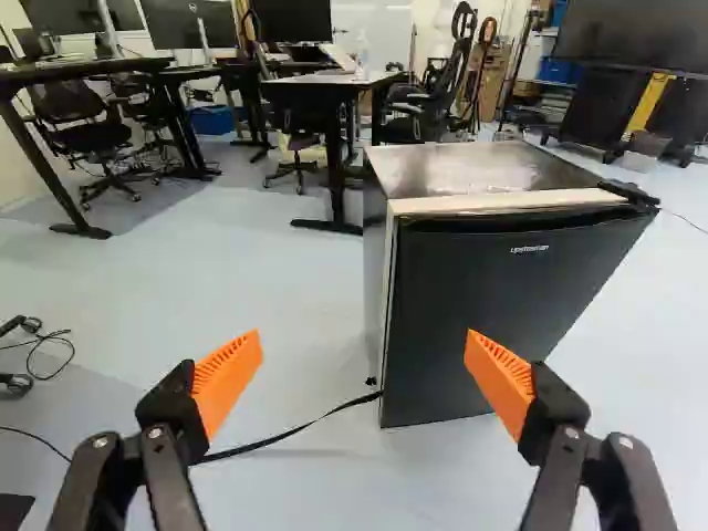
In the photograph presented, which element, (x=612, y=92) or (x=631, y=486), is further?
(x=612, y=92)

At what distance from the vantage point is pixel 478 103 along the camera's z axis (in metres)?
4.259

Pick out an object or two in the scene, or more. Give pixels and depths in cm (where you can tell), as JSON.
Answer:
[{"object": "black office chair", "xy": [438, 105], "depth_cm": 154.6}, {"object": "flat black cord", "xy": [277, 438]}, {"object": "clear bottle", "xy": [363, 53]}, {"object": "desk", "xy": [294, 81]}, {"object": "dark door", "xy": [497, 299], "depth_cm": 52.9}, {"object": "floor", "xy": [264, 277], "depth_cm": 148.5}]

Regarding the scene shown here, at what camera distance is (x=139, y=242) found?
1.779m

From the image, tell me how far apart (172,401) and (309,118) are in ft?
7.655

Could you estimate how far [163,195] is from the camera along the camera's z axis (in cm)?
238.8

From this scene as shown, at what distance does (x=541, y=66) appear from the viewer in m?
3.984

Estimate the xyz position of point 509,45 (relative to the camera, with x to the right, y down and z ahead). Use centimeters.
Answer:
(231.3, -372.4, 413.9)

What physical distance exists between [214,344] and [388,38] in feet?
16.522

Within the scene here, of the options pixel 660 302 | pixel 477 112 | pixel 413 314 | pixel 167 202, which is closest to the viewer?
pixel 413 314

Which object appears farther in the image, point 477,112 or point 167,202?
point 477,112

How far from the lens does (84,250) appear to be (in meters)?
1.715

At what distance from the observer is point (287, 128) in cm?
188.9

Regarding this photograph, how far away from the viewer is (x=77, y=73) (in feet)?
3.897

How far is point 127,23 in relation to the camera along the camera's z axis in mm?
1483

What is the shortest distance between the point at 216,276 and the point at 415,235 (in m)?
1.430

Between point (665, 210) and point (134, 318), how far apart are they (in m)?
3.862

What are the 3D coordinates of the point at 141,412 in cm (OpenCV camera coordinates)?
(-9.0, 5.4, 10.4)
